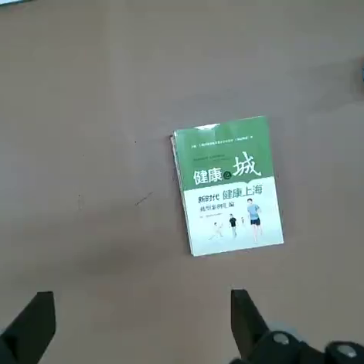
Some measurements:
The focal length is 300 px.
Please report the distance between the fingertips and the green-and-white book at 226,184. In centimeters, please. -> 42.7cm
